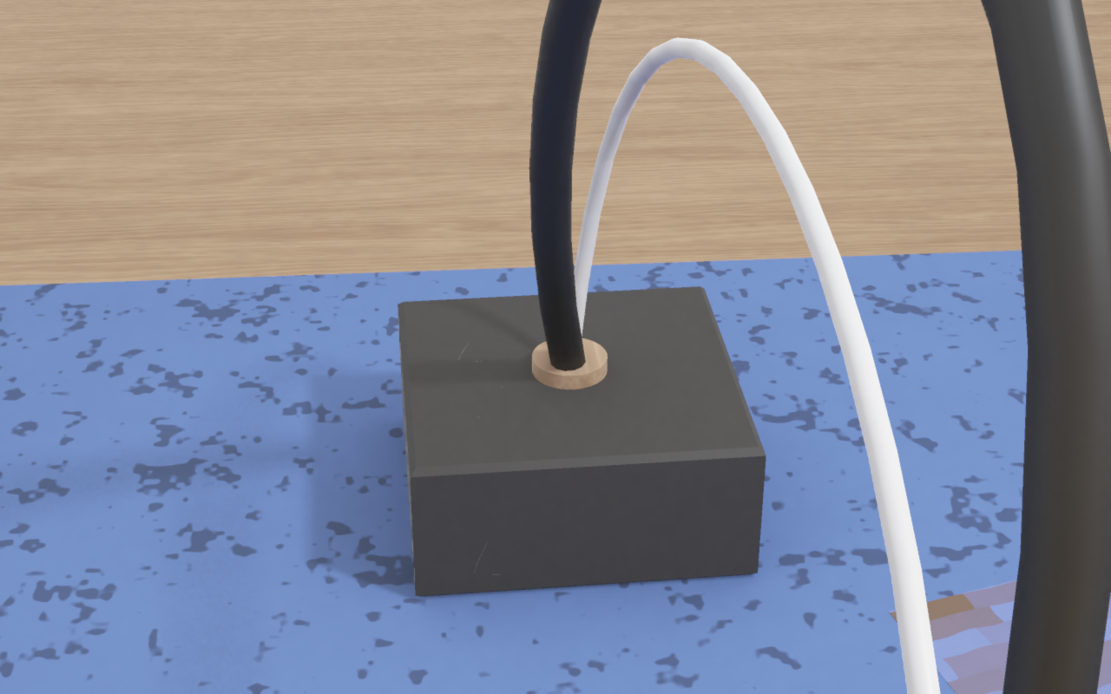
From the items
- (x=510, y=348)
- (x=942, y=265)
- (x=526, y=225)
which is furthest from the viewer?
(x=526, y=225)

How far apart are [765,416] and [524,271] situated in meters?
0.14

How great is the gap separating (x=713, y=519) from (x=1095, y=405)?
13.51 inches

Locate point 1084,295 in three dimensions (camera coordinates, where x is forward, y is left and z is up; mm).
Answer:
(213, -61, 6)

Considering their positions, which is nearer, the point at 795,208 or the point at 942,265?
the point at 795,208

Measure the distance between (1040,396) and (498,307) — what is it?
1.339 ft

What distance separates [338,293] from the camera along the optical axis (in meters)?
0.72

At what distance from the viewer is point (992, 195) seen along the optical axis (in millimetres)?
2847

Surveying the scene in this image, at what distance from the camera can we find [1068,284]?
0.21m

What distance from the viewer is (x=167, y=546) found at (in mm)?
581

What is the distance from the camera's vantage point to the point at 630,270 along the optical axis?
74.0cm

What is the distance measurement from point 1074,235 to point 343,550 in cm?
39.5

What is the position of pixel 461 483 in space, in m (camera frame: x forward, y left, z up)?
(0.537, 0.028, -0.040)

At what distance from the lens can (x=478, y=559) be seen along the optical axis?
0.55 metres

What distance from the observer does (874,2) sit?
3.59 m

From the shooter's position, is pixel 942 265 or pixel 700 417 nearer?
pixel 700 417

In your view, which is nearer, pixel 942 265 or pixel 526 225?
pixel 942 265

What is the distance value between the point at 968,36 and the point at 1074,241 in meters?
3.34

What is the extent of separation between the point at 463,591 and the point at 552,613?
0.03 m

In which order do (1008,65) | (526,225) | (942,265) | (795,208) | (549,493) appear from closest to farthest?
(1008,65), (795,208), (549,493), (942,265), (526,225)

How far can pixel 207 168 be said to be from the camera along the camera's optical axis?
9.606 feet

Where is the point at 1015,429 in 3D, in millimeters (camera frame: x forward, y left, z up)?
(640, -160, -29)

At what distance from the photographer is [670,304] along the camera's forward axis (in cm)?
61.9
